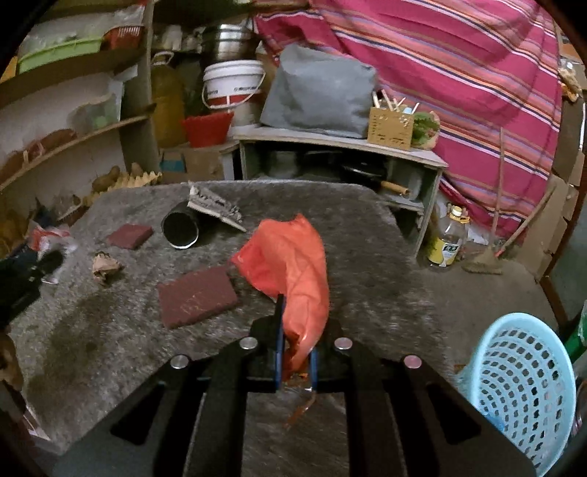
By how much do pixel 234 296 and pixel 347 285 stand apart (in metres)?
0.12

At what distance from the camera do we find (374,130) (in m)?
0.67

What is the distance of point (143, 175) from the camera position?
774mm

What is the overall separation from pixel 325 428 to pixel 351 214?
31.7 cm

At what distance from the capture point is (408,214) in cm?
85.5

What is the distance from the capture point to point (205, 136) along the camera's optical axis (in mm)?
767

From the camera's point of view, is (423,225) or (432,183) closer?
(432,183)

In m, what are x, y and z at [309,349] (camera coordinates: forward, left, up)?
(0.080, -0.006, -0.041)

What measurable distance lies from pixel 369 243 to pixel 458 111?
104.2 cm

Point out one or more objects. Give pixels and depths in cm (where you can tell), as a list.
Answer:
- low cabinet (341, 146)
- crumpled brown paper (104, 266): 22.5 cm
- torn grey scrap (216, 207): 31.1 cm
- bottle (447, 238): 89.9 cm
- black tube (179, 227): 28.8 cm
- light blue basket (524, 385)

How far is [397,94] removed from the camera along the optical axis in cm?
81.3

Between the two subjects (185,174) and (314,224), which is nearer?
(314,224)

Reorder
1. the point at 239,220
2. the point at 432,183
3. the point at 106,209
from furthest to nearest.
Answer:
the point at 432,183 → the point at 106,209 → the point at 239,220

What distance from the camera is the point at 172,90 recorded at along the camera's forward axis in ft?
2.44

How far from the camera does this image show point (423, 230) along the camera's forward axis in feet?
2.51

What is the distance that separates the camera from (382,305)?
0.22 meters

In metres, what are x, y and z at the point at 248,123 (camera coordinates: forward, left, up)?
(0.947, 0.217, 0.554)

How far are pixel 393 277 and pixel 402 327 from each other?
0.234 ft
